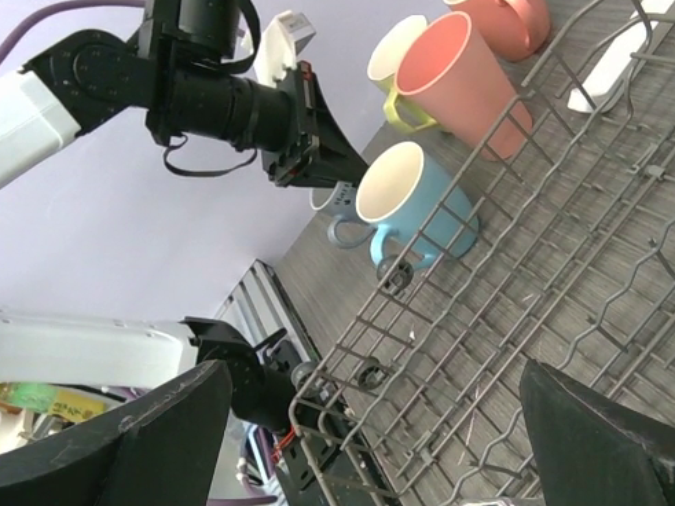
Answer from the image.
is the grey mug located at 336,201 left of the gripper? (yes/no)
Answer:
Yes
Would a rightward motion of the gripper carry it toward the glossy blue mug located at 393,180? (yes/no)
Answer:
Yes
